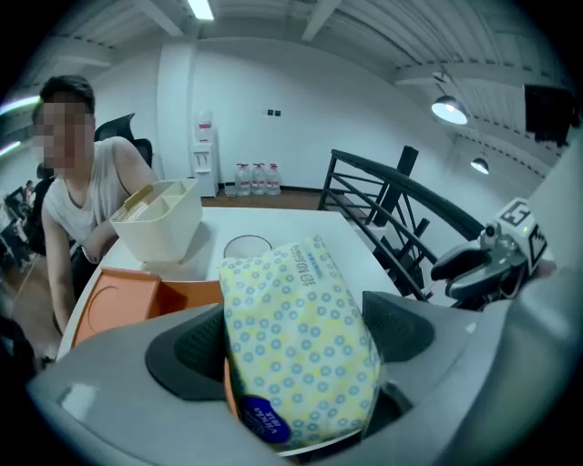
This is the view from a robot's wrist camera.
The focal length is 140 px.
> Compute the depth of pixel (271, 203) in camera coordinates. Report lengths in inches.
Its depth is about 82.6 in.
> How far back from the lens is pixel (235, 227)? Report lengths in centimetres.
Estimated at 39.4 cm.
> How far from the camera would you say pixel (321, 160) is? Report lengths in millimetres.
Somewhere near 2271 mm.
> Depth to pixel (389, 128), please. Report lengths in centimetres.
That's 200.3 cm.
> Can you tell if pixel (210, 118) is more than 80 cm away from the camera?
Yep.
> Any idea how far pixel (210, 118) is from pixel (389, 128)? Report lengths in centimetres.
Looks like 309.9 cm.
